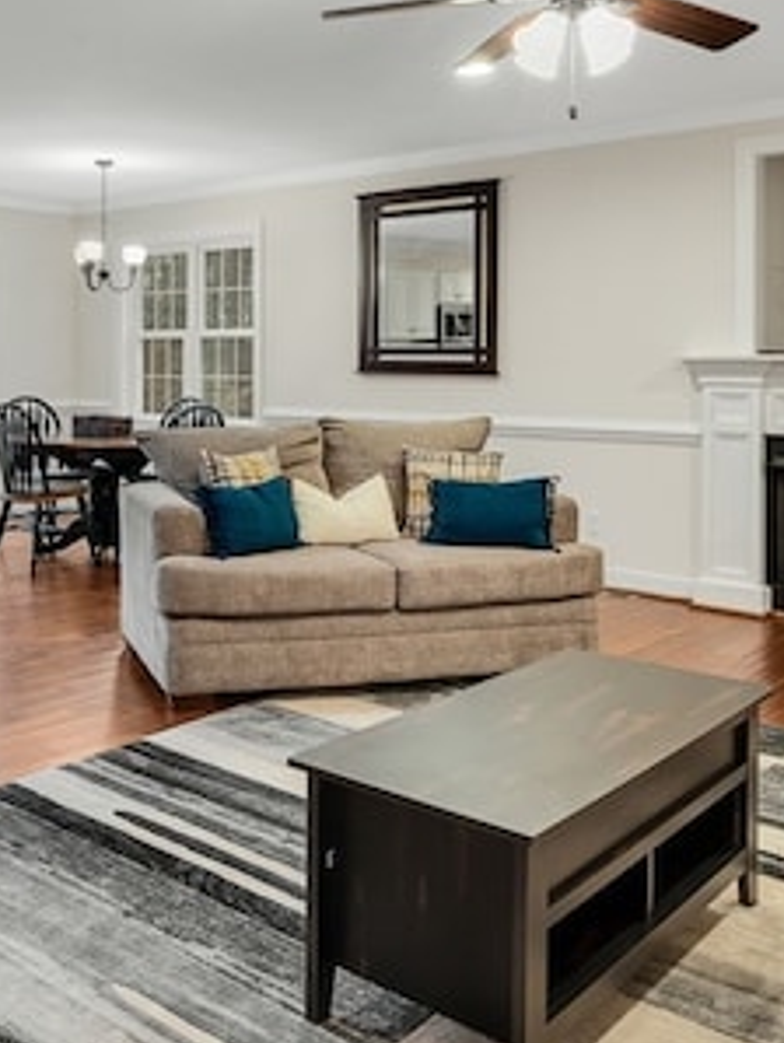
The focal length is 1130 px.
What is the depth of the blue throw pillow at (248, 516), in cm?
413.7
